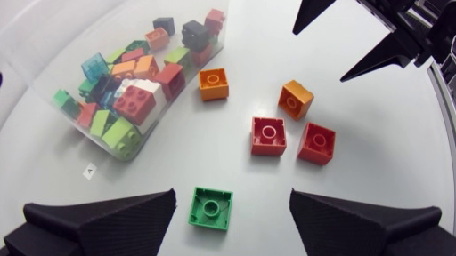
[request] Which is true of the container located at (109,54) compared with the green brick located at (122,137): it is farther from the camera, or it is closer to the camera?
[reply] Closer.
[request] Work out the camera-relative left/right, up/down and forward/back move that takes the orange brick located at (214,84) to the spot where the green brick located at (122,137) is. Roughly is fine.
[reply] Left 83 mm, then down 61 mm, then back 50 mm.
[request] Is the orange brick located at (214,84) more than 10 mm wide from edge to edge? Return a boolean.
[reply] True
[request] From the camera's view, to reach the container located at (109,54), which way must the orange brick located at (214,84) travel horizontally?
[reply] Left.
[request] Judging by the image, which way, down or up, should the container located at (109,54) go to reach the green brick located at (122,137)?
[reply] Down.
